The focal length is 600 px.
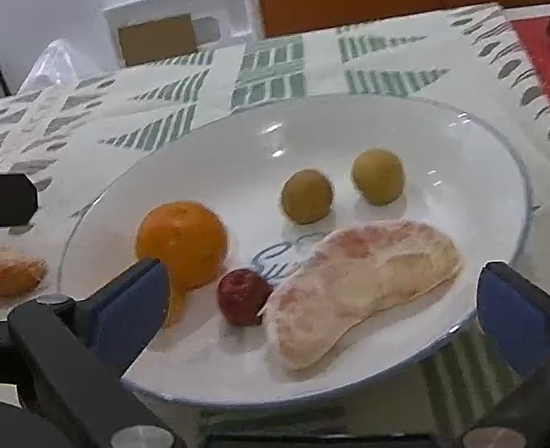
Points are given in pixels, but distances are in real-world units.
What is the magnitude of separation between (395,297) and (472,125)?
3.86 inches

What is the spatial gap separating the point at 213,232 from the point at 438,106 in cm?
13.0

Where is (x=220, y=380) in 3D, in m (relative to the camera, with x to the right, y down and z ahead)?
(-0.021, 0.059, 0.222)

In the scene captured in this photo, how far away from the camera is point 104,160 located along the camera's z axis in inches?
16.18

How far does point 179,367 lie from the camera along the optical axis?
0.23 m

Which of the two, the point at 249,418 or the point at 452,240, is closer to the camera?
the point at 249,418

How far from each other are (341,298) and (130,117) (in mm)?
297

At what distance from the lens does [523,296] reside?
0.11 meters

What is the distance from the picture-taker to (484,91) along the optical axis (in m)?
0.36

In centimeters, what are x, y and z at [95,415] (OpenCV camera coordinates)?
(-2.1, 2.3, 6.6)

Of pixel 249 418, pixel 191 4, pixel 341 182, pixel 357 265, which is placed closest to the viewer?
pixel 249 418

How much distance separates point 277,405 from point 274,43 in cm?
42.7

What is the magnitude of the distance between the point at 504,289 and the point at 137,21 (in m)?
1.81

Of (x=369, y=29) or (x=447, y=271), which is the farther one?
(x=369, y=29)

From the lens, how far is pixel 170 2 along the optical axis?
5.617 feet

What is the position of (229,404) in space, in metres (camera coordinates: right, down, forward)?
(-0.015, 0.057, 0.183)

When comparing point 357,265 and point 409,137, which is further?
point 409,137

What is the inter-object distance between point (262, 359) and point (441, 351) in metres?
0.07

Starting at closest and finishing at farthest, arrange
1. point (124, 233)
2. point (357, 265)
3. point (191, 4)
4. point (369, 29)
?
point (357, 265) → point (124, 233) → point (369, 29) → point (191, 4)

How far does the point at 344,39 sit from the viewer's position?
0.50 m

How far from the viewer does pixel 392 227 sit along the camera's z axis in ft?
0.83

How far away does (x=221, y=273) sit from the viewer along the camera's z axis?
0.29 metres

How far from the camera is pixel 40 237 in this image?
1.175 ft
